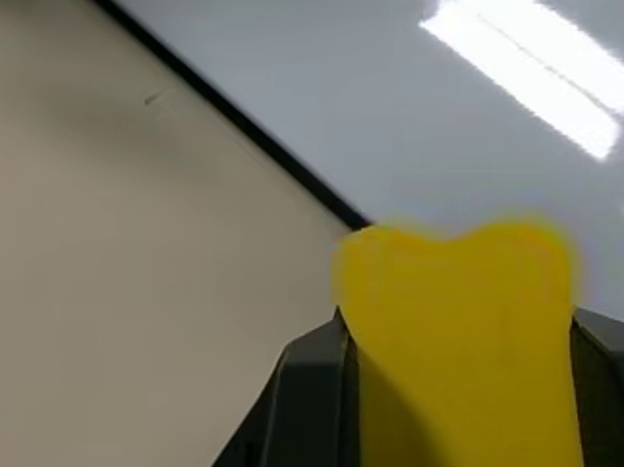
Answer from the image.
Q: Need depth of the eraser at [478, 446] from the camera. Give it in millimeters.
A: 83 millimeters or so.
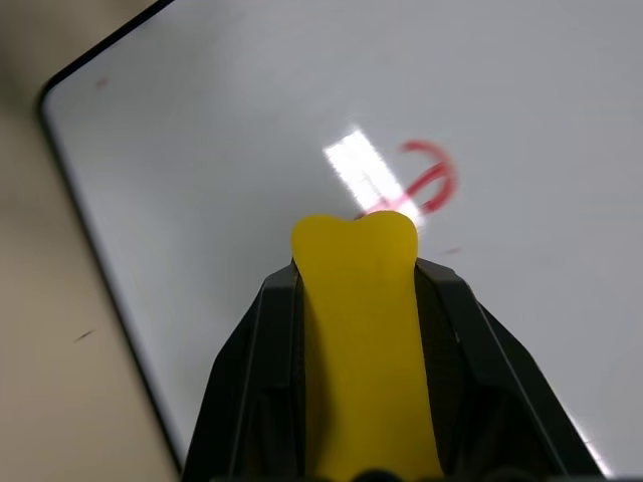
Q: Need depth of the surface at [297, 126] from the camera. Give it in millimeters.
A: 136 millimeters or so.
